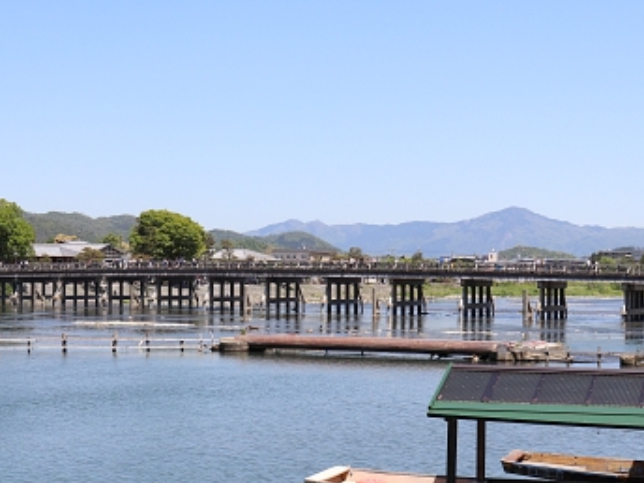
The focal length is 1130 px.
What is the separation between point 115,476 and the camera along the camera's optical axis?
32.1 m

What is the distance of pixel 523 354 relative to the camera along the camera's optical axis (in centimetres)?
5838

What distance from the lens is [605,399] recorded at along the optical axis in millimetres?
23615

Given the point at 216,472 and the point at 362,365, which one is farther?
the point at 362,365

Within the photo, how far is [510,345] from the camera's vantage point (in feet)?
201

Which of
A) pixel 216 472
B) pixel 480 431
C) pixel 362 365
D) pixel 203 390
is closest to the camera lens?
pixel 480 431

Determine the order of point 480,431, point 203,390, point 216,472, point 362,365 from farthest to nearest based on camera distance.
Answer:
point 362,365 > point 203,390 > point 216,472 > point 480,431

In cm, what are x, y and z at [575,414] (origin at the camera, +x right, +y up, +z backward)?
(512, -351, -2314)

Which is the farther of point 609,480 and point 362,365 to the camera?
point 362,365

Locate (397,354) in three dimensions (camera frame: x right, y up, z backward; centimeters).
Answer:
(463, -695, -6946)

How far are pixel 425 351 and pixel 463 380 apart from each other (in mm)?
41231

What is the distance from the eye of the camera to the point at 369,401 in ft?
158

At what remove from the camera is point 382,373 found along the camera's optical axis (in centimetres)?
5944

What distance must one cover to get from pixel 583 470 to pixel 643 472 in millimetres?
1339

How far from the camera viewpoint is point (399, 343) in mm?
67237

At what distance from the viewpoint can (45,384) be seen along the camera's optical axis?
2118 inches

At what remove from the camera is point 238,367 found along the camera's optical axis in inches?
2442

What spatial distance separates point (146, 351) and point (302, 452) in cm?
3482

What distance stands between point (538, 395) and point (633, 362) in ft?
104

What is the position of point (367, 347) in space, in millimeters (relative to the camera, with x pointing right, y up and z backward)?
(2733, -6340, -67803)

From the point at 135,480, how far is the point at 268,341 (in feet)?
124

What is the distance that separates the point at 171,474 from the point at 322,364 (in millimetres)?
32484
